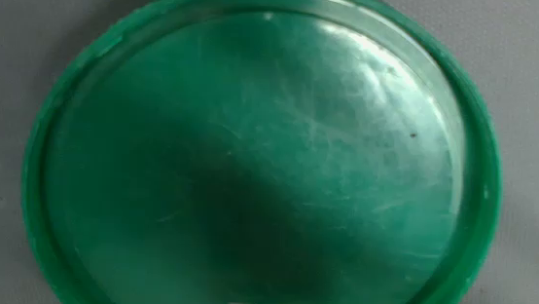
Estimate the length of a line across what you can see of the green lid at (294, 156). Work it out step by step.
Physical size ≈ 8.4 cm
Edges: (23, 198), (490, 127)
Size in pixels = √((490 - 23)² + (198 - 127)²) = 472 px
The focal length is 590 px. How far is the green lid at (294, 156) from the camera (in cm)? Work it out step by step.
Depth = focal length · physical size / size in pixels = 590 · 8.4 / 472 = 10.5 cm
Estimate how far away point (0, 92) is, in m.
0.106
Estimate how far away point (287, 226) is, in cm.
11.5
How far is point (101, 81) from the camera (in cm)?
10.1
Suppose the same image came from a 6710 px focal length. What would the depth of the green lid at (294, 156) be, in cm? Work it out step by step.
Depth = focal length · physical size / size in pixels = 6710 · 8.4 / 472 = 119.4 cm
